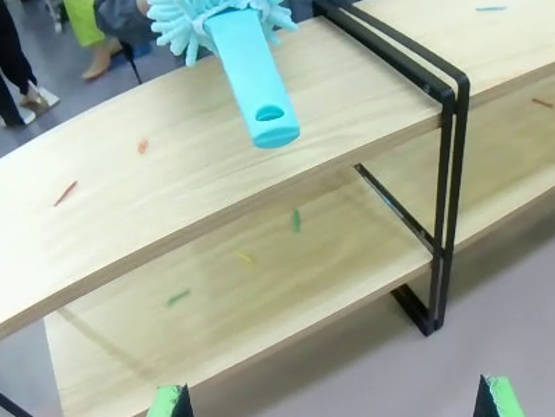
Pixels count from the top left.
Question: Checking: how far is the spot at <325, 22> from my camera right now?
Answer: 46.0cm

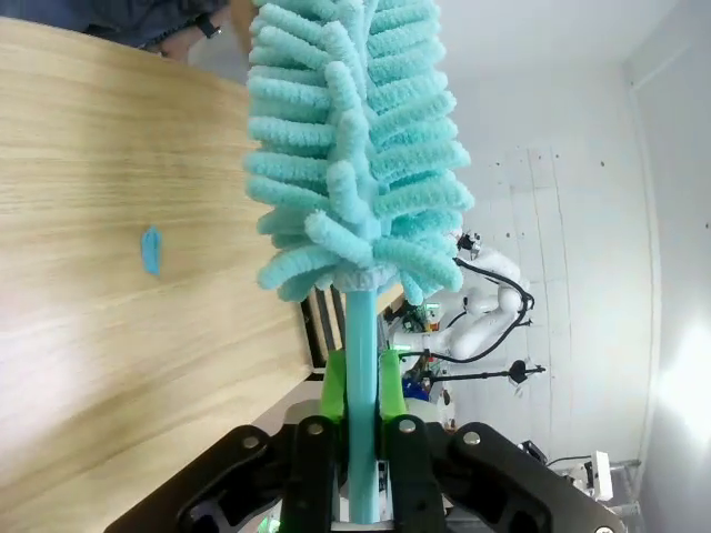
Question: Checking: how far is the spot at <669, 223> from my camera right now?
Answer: 221.7cm

